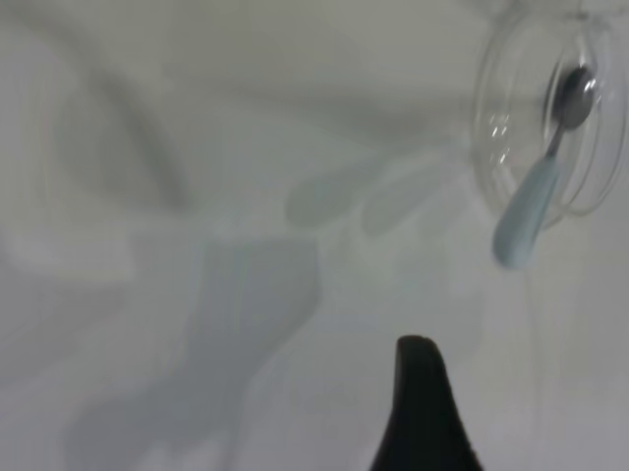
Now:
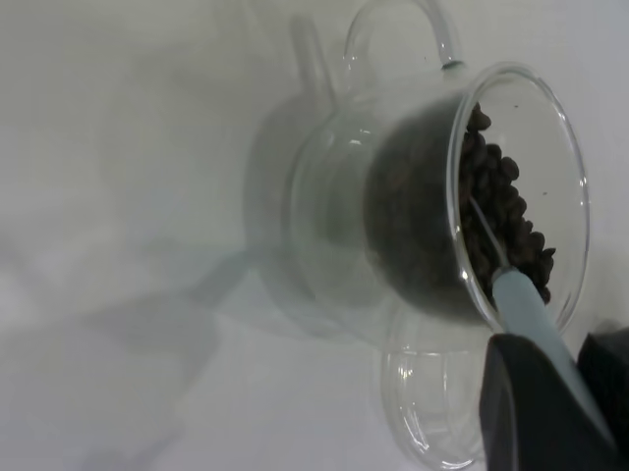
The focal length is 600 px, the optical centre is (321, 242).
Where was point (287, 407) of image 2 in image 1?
[393, 105]
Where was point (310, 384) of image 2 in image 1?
[416, 86]
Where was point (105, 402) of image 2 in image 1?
[217, 38]
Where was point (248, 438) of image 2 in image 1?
[354, 126]
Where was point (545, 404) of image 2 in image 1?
on the gripper
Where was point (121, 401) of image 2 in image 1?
[232, 43]
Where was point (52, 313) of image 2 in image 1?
out of view
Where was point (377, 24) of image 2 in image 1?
out of view
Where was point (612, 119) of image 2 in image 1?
out of view
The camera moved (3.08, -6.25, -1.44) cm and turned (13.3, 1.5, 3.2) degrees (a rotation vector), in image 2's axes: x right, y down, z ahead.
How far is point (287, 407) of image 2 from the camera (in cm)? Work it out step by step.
In image 1: (393, 105)
Lens distortion: small
With the camera's turn undone = (393, 105) rotated by (-13.3, -1.5, -3.2) degrees = (372, 243)
Disparity in y = 243 - 407 = -164 px
Pixels from centre = 243 - 242 = 1 px
Depth = (focal length · move down - pixels from centre · move ahead) / disparity = (600 · (-6.25) - 1 · (-1.44)) / (-164) = (-3750 - (-1.44)) / (-164) = -3748.56 / (-164) = 22.9 cm
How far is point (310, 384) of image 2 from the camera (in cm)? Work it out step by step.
In image 1: (416, 86)
Lens distortion: small
With the camera's turn undone = (416, 86) rotated by (-13.3, -1.5, -3.2) degrees = (392, 224)
Disparity in y = 224 - 384 = -160 px
Pixels from centre = 224 - 242 = -18 px
Depth = (focal length · move down - pixels from centre · move ahead) / disparity = (600 · (-6.25) - (-18) · (-1.44)) / (-160) = (-3750 - 25.92) / (-160) = -3775.92 / (-160) = 23.6 cm
